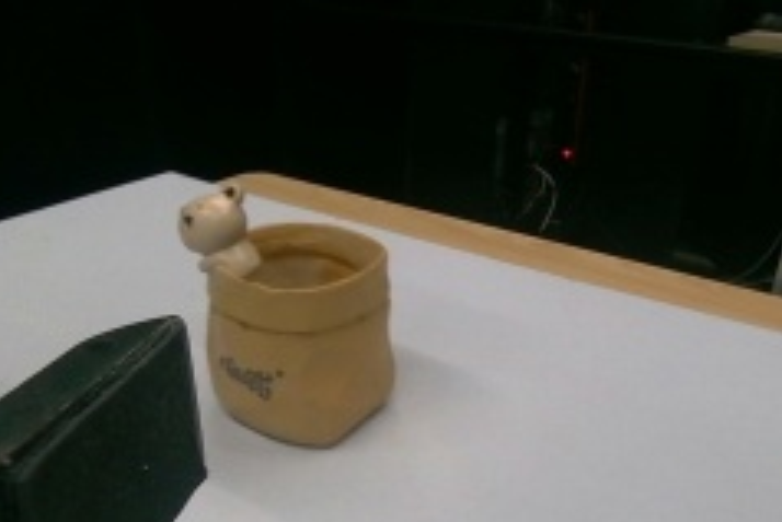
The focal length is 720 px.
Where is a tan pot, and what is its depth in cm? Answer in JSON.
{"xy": [300, 366], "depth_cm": 28.7}
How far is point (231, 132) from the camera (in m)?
1.509
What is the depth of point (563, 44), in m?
1.122
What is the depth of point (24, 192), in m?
1.168
